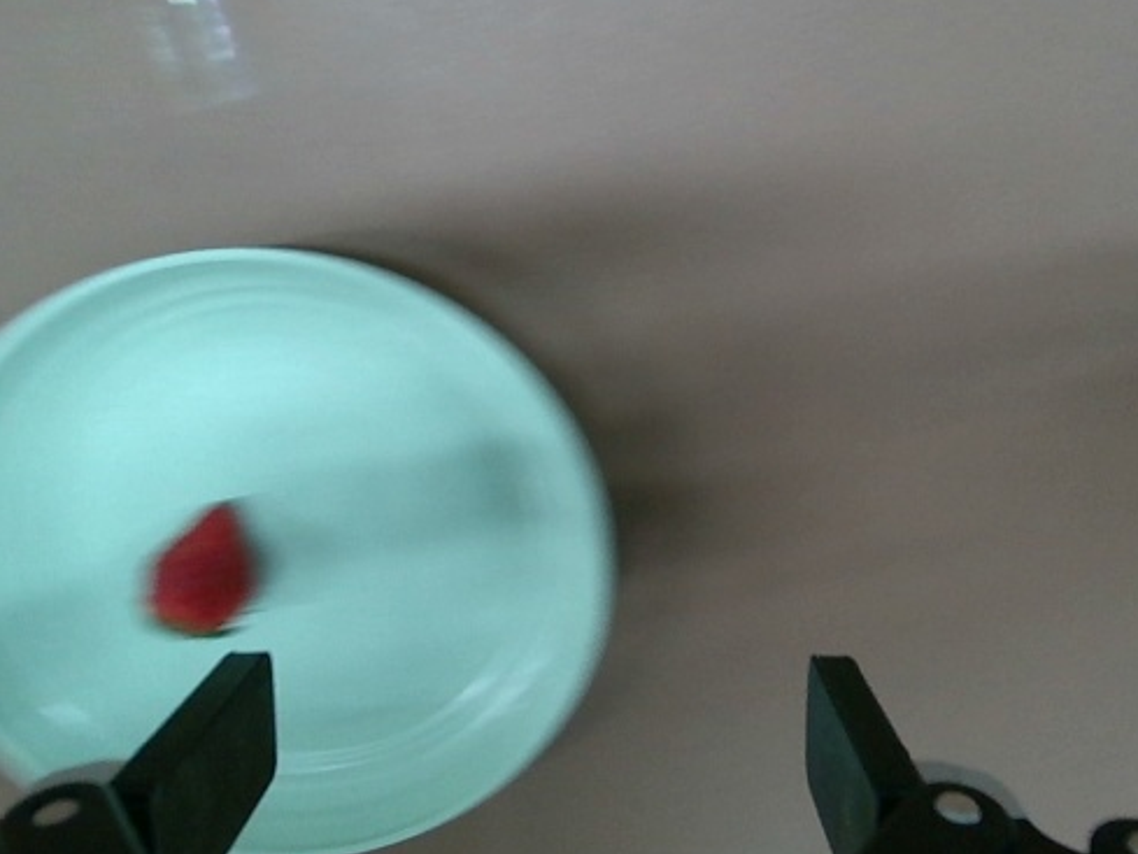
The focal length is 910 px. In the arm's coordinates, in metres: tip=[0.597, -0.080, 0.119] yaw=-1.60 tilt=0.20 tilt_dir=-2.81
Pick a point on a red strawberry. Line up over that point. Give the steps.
Red strawberry: at (203, 580)
Going straight down, the gripper lands at: (539, 446)
Gap right in the image ~ -0.099 m
Gap up in the image ~ -0.034 m
Image right, in the arm's axes = (cos(yaw), sin(yaw)) = (cos(-1.60), sin(-1.60)) = (-0.029, -1.000)
Image up, in the arm's axes = (-sin(yaw), cos(yaw)) = (1.000, -0.029)
Move = gap right * image right + gap up * image up = -0.099 * (-0.029, -1.000) + (-0.034) * (1.000, -0.029) = (-0.031, 0.100) m
Goal = tip + move = (0.597, -0.080) + (-0.031, 0.100) = (0.566, 0.020) m
Distance to move = sqrt((-0.031)**2 + 0.100**2) = 0.105 m
Already lined up (within 0.02 m)? 0.105 >= 0.02, so no
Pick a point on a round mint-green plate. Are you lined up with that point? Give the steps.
Round mint-green plate: at (410, 475)
Going straight down, the gripper lands at: (539, 446)
Gap right in the image ~ -0.041 m
Gap up in the image ~ -0.013 m
Image right, in the arm's axes = (cos(yaw), sin(yaw)) = (cos(-1.60), sin(-1.60)) = (-0.029, -1.000)
Image up, in the arm's axes = (-sin(yaw), cos(yaw)) = (1.000, -0.029)
Move = gap right * image right + gap up * image up = -0.041 * (-0.029, -1.000) + (-0.013) * (1.000, -0.029) = (-0.012, 0.041) m
Goal = tip + move = (0.597, -0.080) + (-0.012, 0.041) = (0.585, -0.039) m
Distance to move = sqrt((-0.012)**2 + 0.041**2) = 0.043 m
Lined up (within 0.02 m)? 0.043 >= 0.02, so no
